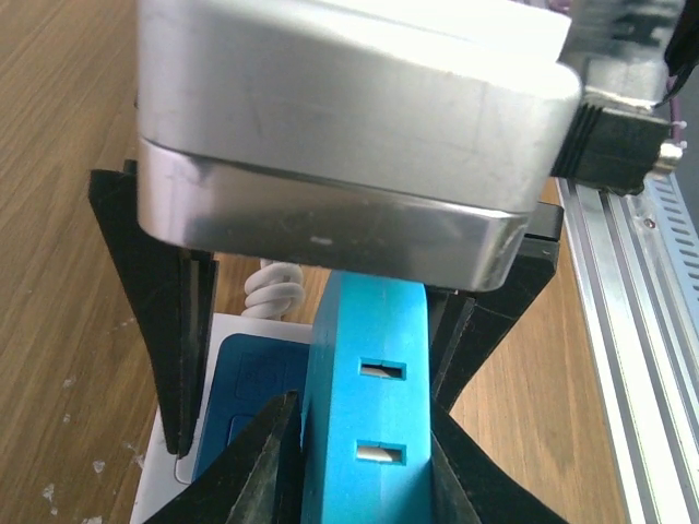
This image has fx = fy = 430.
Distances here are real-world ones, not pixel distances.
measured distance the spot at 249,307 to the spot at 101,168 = 12.1 cm
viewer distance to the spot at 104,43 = 29.2 cm
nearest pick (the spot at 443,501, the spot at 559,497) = the spot at 443,501
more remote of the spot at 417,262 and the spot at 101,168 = the spot at 101,168
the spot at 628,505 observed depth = 22.5 cm
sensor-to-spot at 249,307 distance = 22.2 cm
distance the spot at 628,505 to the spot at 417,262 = 24.4 cm
